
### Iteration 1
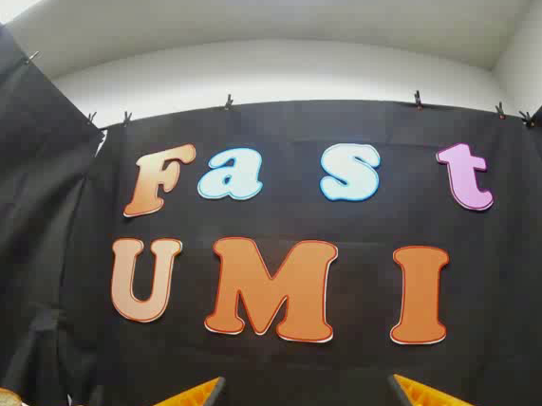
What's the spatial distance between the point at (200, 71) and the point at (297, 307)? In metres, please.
2.71


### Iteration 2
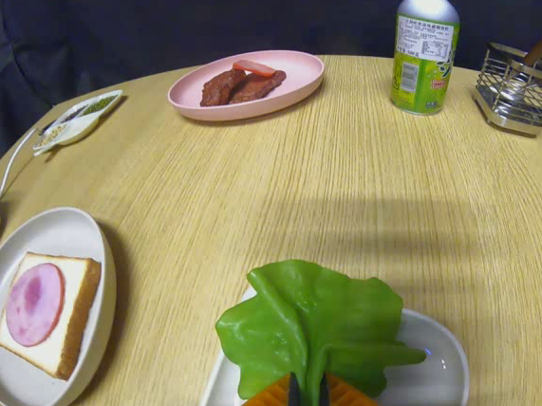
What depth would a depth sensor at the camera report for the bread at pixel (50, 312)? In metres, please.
0.18

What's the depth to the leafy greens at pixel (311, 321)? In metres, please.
0.14


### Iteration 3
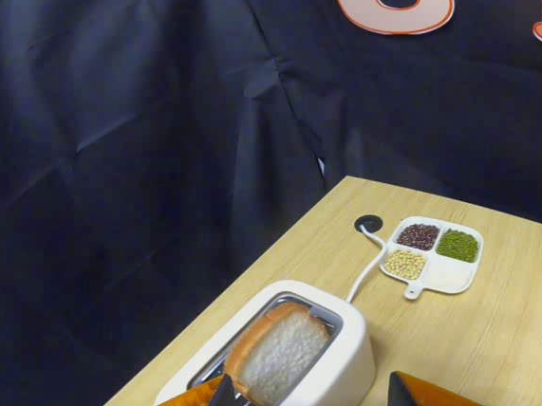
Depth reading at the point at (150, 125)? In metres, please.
0.74

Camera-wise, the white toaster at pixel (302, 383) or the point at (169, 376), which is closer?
white toaster at pixel (302, 383)

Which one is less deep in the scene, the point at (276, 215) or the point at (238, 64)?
point at (238, 64)

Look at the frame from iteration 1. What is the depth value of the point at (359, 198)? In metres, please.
0.95

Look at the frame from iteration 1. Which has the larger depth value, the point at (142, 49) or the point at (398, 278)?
point at (142, 49)


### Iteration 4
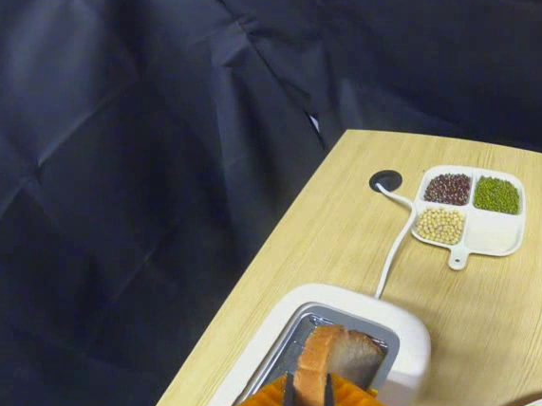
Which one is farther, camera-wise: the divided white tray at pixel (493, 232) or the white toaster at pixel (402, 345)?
divided white tray

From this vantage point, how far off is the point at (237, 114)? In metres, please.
0.82

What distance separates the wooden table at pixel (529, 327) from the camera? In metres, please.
0.23

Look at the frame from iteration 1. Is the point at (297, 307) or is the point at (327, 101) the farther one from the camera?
point at (327, 101)


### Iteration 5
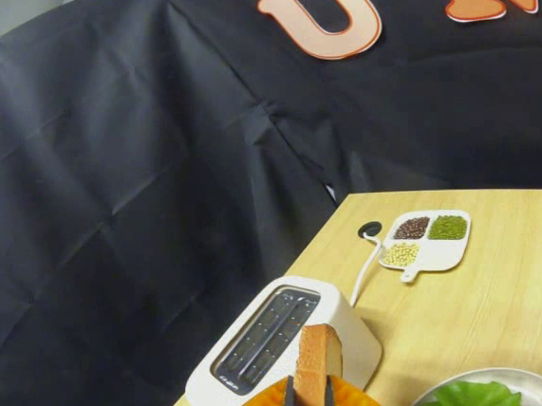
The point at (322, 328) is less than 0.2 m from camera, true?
yep


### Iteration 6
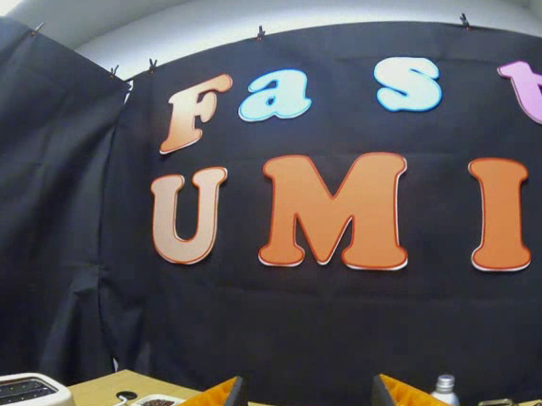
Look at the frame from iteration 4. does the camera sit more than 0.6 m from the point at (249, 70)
yep

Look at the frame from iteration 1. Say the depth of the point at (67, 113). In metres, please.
1.35

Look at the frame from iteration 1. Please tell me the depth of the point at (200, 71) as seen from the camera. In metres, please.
2.69

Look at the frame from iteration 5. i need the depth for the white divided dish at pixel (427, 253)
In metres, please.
0.46

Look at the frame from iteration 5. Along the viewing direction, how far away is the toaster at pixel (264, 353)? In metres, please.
0.27

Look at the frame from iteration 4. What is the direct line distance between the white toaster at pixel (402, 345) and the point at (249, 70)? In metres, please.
0.83

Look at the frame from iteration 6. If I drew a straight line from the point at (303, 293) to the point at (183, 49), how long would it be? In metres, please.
1.60

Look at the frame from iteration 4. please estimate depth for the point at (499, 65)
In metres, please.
0.41

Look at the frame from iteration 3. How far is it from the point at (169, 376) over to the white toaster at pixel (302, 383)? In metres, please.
0.34

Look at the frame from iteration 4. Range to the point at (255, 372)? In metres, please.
0.19

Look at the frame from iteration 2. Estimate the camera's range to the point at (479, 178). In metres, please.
0.23

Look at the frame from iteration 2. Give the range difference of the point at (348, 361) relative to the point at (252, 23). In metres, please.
-0.41

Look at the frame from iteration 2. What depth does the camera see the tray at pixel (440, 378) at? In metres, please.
0.13

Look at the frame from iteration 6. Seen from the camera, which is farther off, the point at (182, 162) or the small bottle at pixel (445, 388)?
point at (182, 162)

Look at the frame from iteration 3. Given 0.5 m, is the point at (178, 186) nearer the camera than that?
nope

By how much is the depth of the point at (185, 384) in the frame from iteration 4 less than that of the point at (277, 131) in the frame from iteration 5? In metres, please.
0.66

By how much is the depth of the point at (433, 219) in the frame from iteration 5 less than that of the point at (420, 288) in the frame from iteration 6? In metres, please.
0.10

